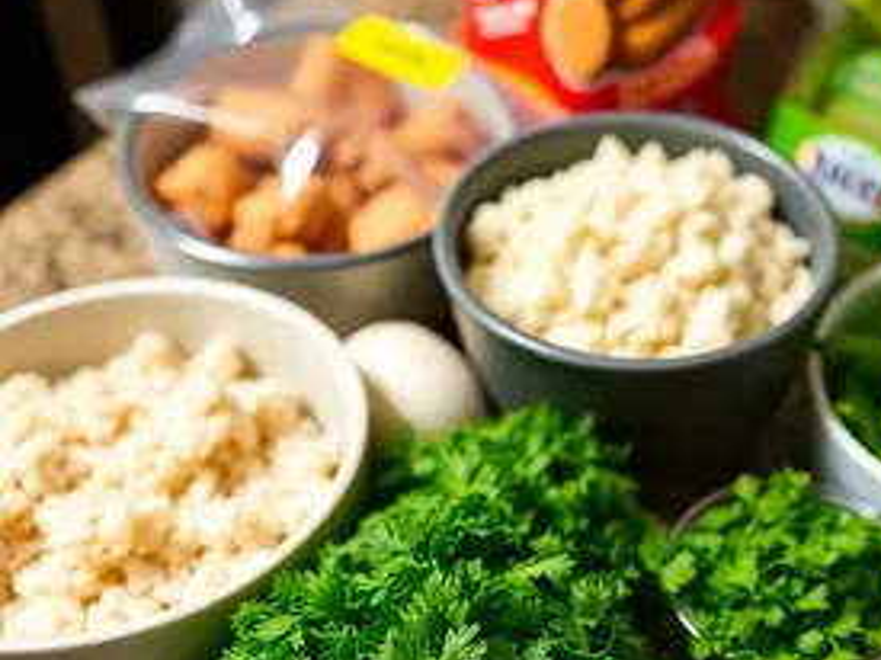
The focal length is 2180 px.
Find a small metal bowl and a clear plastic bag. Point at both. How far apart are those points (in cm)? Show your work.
Small metal bowl: pixel (639, 389), depth ≈ 64.9 cm
Clear plastic bag: pixel (299, 120), depth ≈ 73.7 cm
Gap across the image ≈ 14.9 cm
Depth gap = 73.7 - 64.9 = 8.8 cm
Distance = √(gap across the image² + depth gap²) = √(14.9² + 8.8²) = 17.3 cm
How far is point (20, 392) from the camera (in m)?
0.66
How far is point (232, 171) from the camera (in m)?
0.73
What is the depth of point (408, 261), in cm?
70.0
